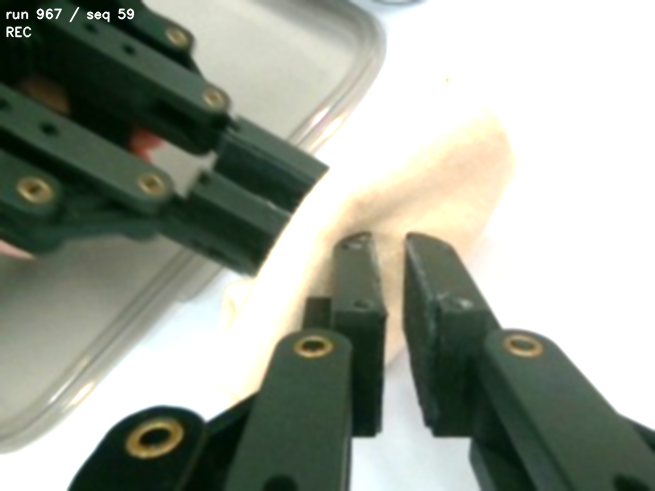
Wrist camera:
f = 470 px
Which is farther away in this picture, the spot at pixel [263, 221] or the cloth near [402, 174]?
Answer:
The spot at pixel [263, 221].
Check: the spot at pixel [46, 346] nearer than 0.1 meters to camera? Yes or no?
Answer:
No.
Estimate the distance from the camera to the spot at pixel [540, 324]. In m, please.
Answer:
0.128 meters.
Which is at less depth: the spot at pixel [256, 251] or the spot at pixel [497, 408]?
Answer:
The spot at pixel [497, 408].
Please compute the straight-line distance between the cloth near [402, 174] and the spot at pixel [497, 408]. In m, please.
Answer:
0.045 meters.
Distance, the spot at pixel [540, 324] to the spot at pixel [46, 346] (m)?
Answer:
0.186 meters.
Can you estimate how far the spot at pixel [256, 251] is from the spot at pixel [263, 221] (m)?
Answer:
0.008 meters.
